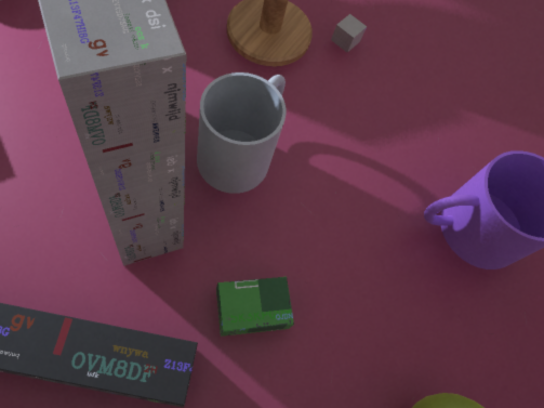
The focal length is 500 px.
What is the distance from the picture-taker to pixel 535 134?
59.7 cm

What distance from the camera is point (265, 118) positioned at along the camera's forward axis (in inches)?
19.16

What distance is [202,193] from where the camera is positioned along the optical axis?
0.498 meters

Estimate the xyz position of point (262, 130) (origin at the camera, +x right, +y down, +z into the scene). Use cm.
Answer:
(-1.0, -7.5, 50.6)

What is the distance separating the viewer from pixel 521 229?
534mm

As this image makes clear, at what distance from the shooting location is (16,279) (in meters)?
0.436

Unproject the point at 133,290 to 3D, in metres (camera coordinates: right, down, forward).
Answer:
(-0.124, 0.077, 0.449)

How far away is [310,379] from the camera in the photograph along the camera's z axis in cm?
44.4

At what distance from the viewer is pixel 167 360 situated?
0.394m

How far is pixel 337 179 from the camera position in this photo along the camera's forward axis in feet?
1.738

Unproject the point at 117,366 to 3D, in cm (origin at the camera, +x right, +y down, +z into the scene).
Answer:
(-11.9, 12.4, 38.7)

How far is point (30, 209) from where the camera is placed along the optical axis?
0.462m
